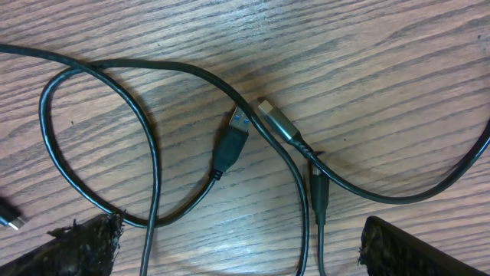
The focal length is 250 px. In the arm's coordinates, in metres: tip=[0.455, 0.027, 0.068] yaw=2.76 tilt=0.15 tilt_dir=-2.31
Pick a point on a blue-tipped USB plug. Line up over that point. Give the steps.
Blue-tipped USB plug: at (233, 133)
Where the gripper would land: (237, 163)
Offset right in the picture ≈ -0.002 m
Offset up in the picture ≈ 0.019 m
Picture right, in the arm's axes = (cos(yaw), sin(yaw)) = (cos(2.76), sin(2.76)) = (-0.928, 0.372)
Picture up, in the arm's axes = (-sin(yaw), cos(yaw)) = (-0.372, -0.928)
Move = offset right × picture right + offset up × picture up = -0.002 × (-0.928, 0.372) + 0.019 × (-0.372, -0.928) = (-0.005, -0.018) m
Goal = tip + move = (0.455, 0.027) + (-0.005, -0.018) = (0.450, 0.009) m
Distance to move = √((-0.005)² + (-0.018)²) = 0.019 m
Lined up to begin with (within 0.02 m)? 0.019 < 0.02, so yes
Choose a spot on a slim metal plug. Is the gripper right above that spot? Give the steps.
Slim metal plug: at (277, 123)
Where the gripper would land: (237, 163)
Offset right in the picture ≈ 0.023 m
Offset up in the picture ≈ 0.025 m
Picture right, in the arm's axes = (cos(yaw), sin(yaw)) = (cos(2.76), sin(2.76)) = (-0.928, 0.372)
Picture up, in the arm's axes = (-sin(yaw), cos(yaw)) = (-0.372, -0.928)
Move = offset right × picture right + offset up × picture up = 0.023 × (-0.928, 0.372) + 0.025 × (-0.372, -0.928) = (-0.031, -0.015) m
Goal = tip + move = (0.455, 0.027) + (-0.031, -0.015) = (0.424, 0.012) m
Distance to move = √((-0.031)² + (-0.015)²) = 0.034 m
Lined up (within 0.02 m)? 0.034 ≥ 0.02, so no
